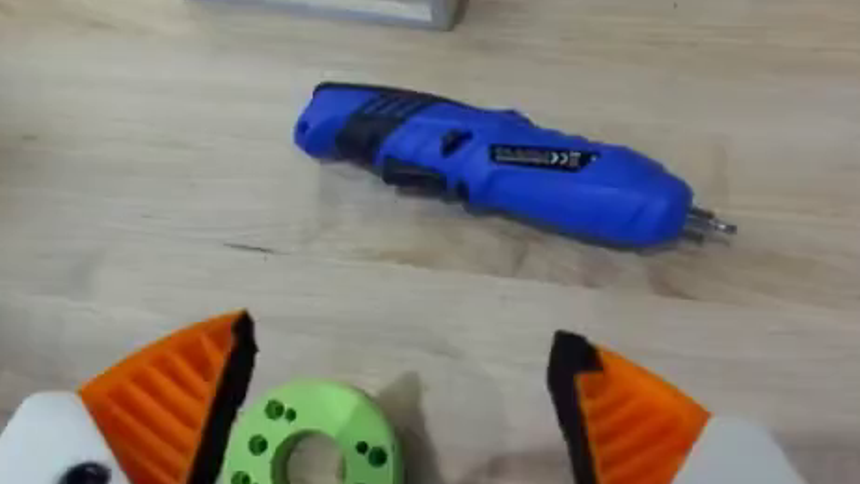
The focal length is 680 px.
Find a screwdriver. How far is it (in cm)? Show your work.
Position in the image: (501, 157)
Opposite edges: (299, 113), (718, 218)
Size in the image = sqrt((718 - 299)**2 + (218 - 113)**2) = 432 px
Real size ~ 22.0 cm
Depth = focal length * real size / size in the image = 680 * 22.0 / 432 = 34.6 cm
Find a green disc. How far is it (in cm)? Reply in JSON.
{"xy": [309, 471], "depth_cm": 34.4}
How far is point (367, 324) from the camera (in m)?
0.36
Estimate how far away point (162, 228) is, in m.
0.40
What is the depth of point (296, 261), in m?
0.38
